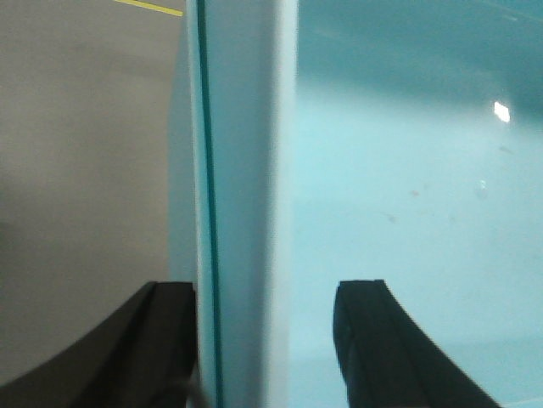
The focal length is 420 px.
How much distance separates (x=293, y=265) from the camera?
21.3 cm

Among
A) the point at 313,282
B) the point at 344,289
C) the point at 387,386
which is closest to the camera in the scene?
the point at 387,386

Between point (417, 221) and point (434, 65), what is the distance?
0.273 ft

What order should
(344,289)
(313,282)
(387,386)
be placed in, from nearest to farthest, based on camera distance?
(387,386)
(344,289)
(313,282)

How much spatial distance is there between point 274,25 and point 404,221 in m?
0.164

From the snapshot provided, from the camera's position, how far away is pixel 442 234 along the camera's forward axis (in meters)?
0.222

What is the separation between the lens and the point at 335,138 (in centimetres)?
21.8

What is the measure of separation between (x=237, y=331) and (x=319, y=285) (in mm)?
120

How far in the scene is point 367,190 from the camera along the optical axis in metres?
0.214

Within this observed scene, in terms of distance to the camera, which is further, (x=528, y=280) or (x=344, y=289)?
(x=528, y=280)

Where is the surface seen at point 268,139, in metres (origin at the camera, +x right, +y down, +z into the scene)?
(0.001, -0.009, 0.080)

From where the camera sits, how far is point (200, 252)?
116mm

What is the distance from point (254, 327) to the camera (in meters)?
0.084

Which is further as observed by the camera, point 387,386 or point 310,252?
point 310,252

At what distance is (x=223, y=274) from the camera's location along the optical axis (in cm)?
10.7

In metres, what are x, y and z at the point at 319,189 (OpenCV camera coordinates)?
(0.029, 0.003, 0.212)

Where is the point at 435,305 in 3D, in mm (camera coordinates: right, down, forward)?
(90, 62, 219)

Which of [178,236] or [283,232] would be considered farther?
[178,236]

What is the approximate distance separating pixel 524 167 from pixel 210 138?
20.5cm

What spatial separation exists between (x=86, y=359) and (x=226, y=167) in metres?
0.057

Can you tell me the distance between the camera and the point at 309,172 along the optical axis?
0.695 feet

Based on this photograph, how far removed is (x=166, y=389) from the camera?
7.4 centimetres

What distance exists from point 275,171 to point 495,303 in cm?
20.6
